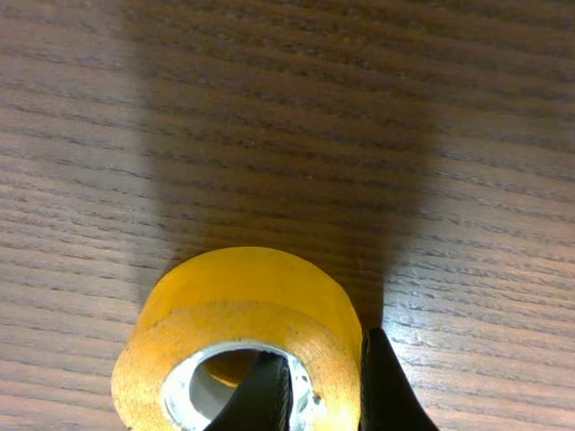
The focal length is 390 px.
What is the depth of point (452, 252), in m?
0.08
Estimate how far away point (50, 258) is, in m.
0.09
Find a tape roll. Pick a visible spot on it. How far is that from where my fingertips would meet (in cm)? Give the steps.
Where the fingertips would meet: at (310, 353), depth ≈ 9.5 cm
Tape roll: at (246, 298), depth ≈ 7.2 cm
Ahead = object depth − fingertip depth = 7.2 − 9.5 = -2.3 cm
Right of the fingertips ≈ -1.2 cm
Down from the fingertips ≈ -1.8 cm
Total distance = √(ahead² + right² + down²) = √((-2.3)² + (-1.2)² + (-1.8)²) = 3.2 cm
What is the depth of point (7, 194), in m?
0.08
